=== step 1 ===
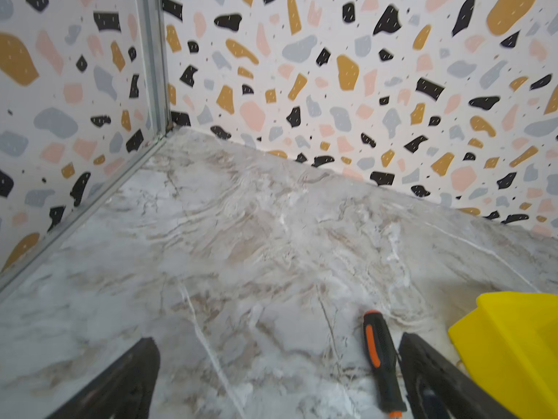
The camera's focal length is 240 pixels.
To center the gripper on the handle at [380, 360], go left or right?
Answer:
right
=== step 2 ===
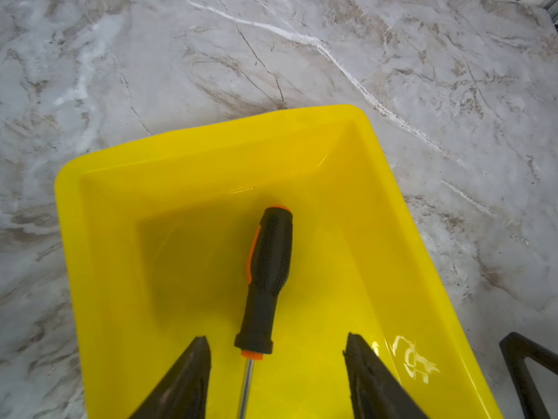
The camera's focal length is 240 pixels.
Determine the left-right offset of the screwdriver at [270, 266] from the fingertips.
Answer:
left by 0.2 inches
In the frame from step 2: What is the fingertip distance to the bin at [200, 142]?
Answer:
4.3 inches
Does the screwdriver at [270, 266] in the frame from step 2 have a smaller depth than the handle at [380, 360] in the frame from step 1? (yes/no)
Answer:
yes
